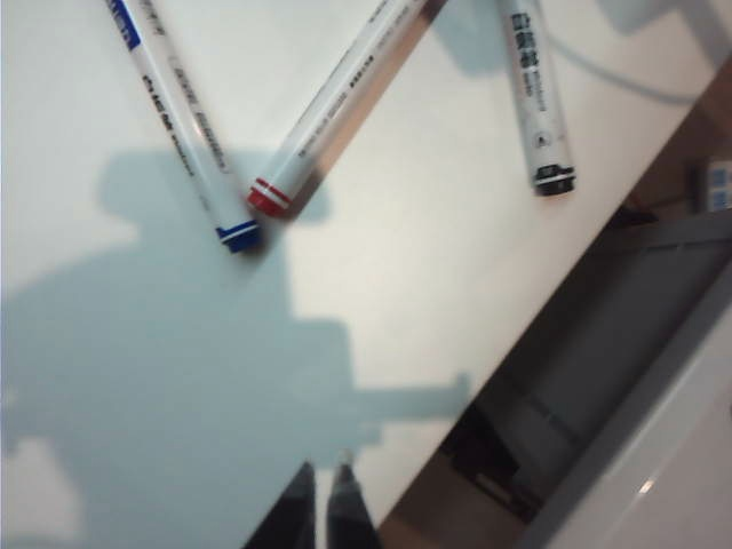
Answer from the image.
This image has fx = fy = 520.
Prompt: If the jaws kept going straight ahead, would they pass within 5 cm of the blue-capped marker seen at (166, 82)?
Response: no

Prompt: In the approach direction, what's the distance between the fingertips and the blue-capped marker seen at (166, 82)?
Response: approx. 5.5 in

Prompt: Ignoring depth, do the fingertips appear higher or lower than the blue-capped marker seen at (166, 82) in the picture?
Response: lower

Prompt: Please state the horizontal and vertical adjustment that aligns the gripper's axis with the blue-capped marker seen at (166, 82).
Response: left by 2.7 in; up by 1.9 in

